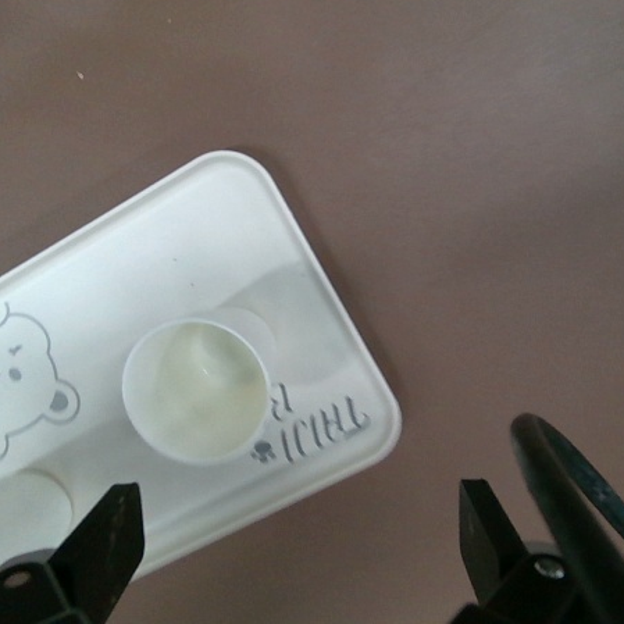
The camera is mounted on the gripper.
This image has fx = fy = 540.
1. How far does the hand need to go straight ahead to be even with the cup at [198, 373]?
18.8cm
2. from the fingertips, is the tray at [3, 387] under 50cm away
Reply YES or NO.
YES
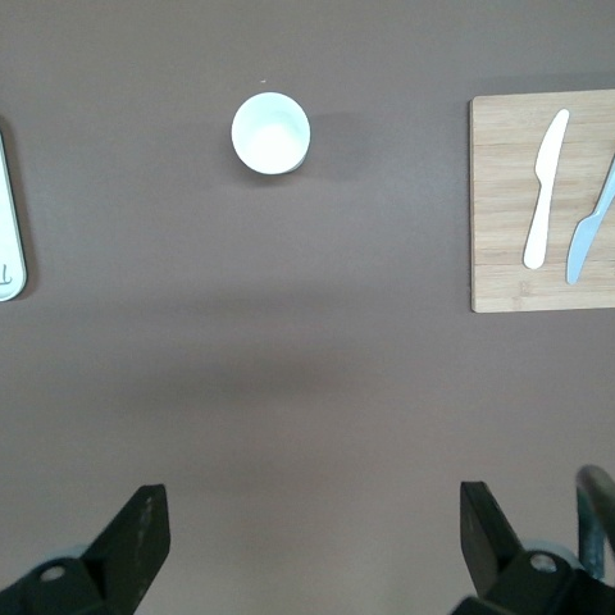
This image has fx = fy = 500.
3. How far does the hand need to go straight ahead to be even with the cup at [270, 124]?
39.0cm
